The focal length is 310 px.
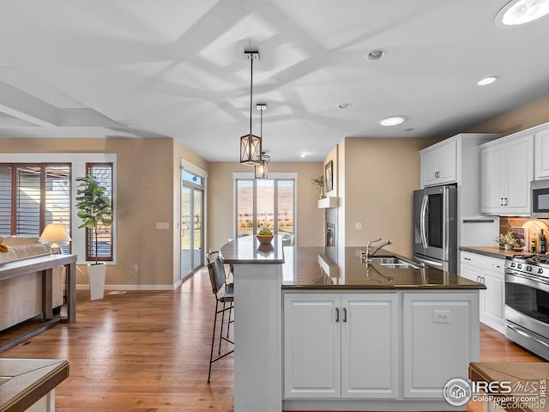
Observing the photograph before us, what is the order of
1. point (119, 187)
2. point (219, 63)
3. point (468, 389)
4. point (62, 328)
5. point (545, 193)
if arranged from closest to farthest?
point (468, 389)
point (219, 63)
point (545, 193)
point (62, 328)
point (119, 187)

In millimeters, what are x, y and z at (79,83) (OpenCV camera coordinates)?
(-1880, -1178, 2947)

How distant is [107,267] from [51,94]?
9.25ft

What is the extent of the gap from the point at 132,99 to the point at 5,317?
271cm

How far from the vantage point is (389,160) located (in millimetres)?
5172

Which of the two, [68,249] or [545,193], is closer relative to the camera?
[545,193]

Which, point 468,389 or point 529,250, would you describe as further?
point 529,250

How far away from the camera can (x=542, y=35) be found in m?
2.16

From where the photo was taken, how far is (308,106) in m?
3.66

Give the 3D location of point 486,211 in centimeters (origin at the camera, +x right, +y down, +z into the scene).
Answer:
(269, 7, 388)

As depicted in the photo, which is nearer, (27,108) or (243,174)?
(27,108)

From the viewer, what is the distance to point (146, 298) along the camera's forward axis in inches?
188

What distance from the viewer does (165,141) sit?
527 centimetres

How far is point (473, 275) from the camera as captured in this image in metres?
3.68

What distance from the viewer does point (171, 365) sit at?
2.71 m

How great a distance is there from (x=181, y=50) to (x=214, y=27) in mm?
421

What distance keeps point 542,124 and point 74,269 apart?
5.73m

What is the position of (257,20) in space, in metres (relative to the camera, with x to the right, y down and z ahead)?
(-0.11, -1.20, 1.97)

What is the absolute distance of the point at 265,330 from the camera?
2004 millimetres

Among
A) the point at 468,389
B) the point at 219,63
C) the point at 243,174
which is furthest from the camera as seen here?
the point at 243,174

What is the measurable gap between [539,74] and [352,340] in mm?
2931

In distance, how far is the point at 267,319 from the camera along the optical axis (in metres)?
2.01

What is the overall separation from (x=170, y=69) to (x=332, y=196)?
4.33 meters
